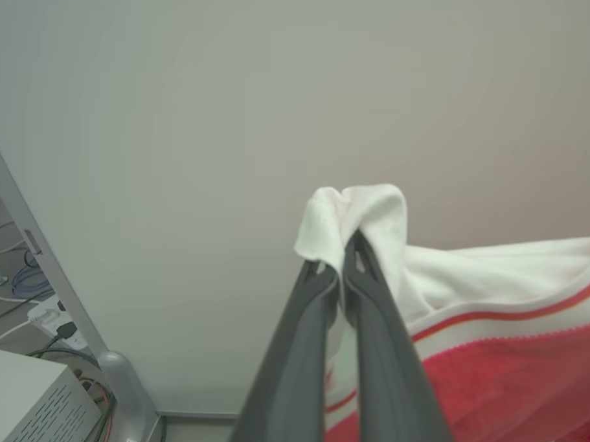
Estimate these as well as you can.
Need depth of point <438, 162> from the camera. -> 25.2 cm
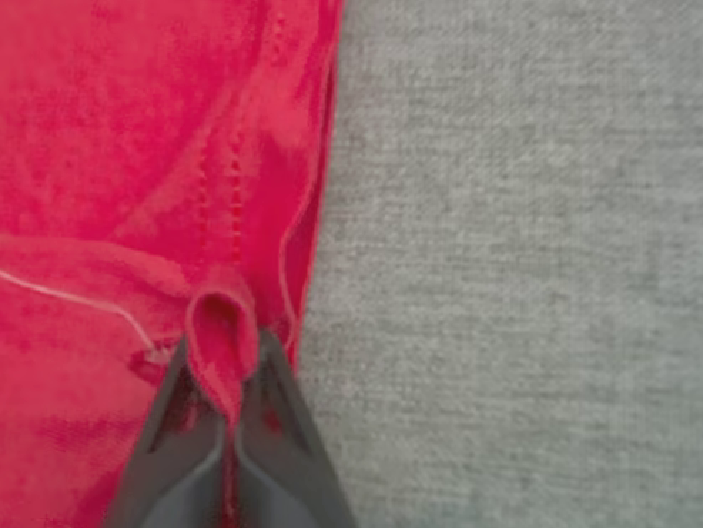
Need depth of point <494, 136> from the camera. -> 10.6 cm
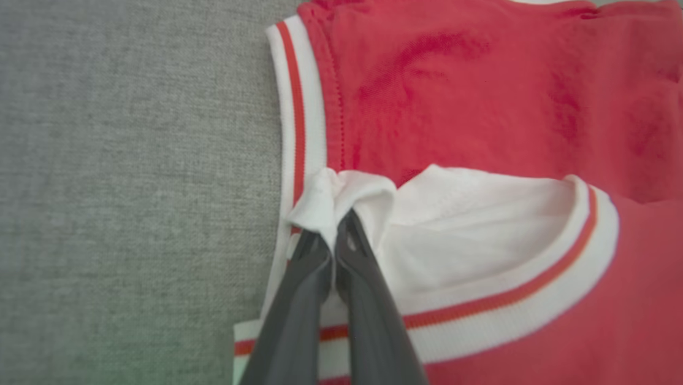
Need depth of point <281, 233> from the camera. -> 9.1 cm
